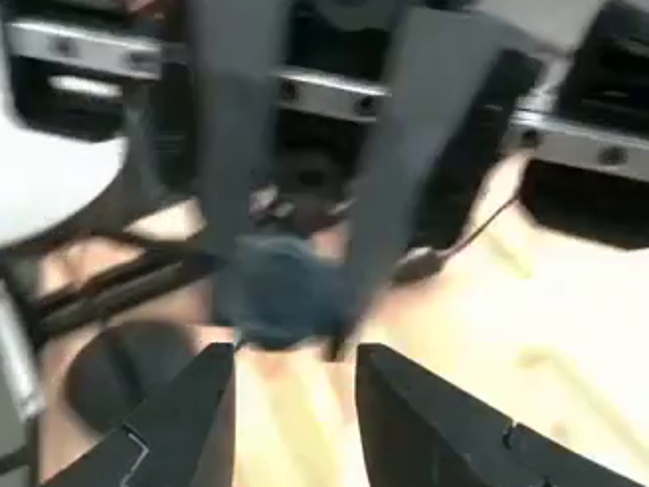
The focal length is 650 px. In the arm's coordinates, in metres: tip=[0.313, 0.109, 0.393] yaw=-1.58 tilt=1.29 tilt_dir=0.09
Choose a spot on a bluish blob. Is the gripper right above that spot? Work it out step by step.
Bluish blob: pixel (279, 292)
Where the gripper would land: (308, 376)
Error right in the image ≈ 0.000 m
Error up in the image ≈ 0.005 m
Image right, in the arm's axes = (cos(yaw), sin(yaw)) = (cos(-1.58), sin(-1.58)) = (-0.009, -1.000)
Image up, in the arm's axes = (-sin(yaw), cos(yaw)) = (1.000, -0.009)
Move = error right * image right + error up * image up = 0.000 * (-0.009, -1.000) + 0.005 * (1.000, -0.009) = (0.005, 0.000) m
Goal = tip + move = (0.313, 0.109) + (0.005, 0.000) = (0.318, 0.109) m
Distance to move = sqrt(0.005^2 + 0.000^2) = 0.005 m
Lined up (within 0.02 m)? 0.005 < 0.02, so yes
